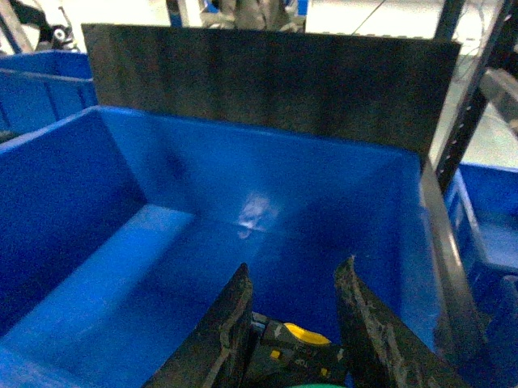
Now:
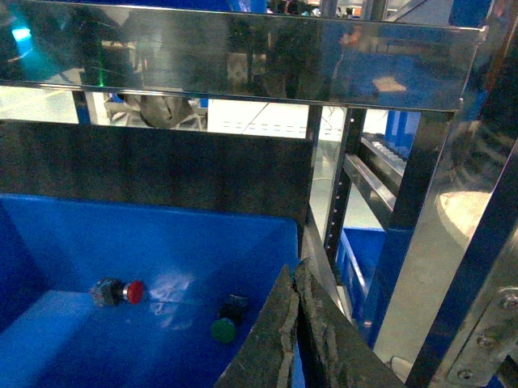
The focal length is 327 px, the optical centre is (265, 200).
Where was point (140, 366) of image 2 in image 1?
hidden
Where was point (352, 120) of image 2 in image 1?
[508, 17]
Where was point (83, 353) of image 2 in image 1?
[176, 270]
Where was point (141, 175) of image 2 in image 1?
[232, 88]
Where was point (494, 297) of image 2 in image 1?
out of view
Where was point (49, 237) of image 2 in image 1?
[144, 153]
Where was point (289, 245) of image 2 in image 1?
[407, 184]
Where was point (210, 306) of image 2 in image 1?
[300, 240]
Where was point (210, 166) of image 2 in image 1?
[313, 77]
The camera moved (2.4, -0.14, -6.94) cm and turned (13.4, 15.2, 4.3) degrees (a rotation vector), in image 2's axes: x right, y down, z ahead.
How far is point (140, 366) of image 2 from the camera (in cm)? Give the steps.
In image 1: hidden, so can't triangulate
Estimated depth ~ 42.6 cm
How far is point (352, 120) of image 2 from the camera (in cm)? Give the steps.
In image 1: (508, 17)
Lens distortion: small
With the camera's turn undone = (508, 17) rotated by (-13.4, -15.2, -4.3) degrees = (370, 113)
Disparity in x = 370 - 352 = 18 px
Pixels from centre = 370 - 265 = 105 px
Depth = (focal length * move right - pixels from centre * move ahead) / disparity = (327 * 2.4 - 105 * (-6.94)) / 18 = (784.8 - (-728.7)) / 18 = 1513.5 / 18 = 84.1 cm
